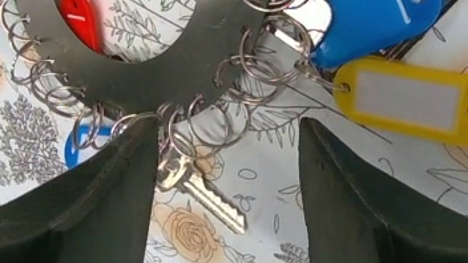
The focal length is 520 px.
Q1. Were both items moved onto the same ray from the camera without changing their distances, which would be the occluded one, the blue tag at <388, 5> or the red tag at <76, 8>?
A1. The red tag.

Q2. Would the yellow tag at <448, 108> survive a crop that discards everything to the left of the gripper?
A2. Yes.

Q3. If a photographer sorted just the red tag at <76, 8> and the blue tag at <388, 5> into near and far layers, would the red tag at <76, 8> go in the background or the foreground?
A3. The background.

Q4. After mirroring the image horizontally, which of the two has the smaller x coordinate, the blue tag at <388, 5> or the red tag at <76, 8>?
A4. The blue tag.

Q5. To put the blue tag at <388, 5> at the image centre by sliding the object itself, should it move left or right?
A5. Left.

Q6. Would the yellow tag at <448, 108> have to move leftward in the image to sit directly above or below the red tag at <76, 8>?
A6. Yes.

